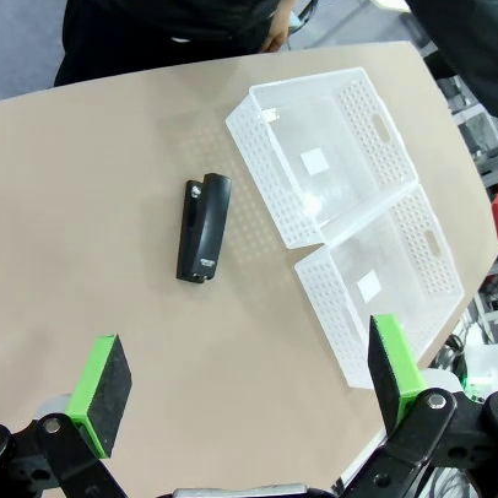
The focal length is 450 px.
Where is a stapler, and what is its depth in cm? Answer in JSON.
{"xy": [203, 226], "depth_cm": 46.2}
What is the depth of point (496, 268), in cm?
245.3
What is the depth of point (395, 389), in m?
0.096
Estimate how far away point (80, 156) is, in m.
0.460
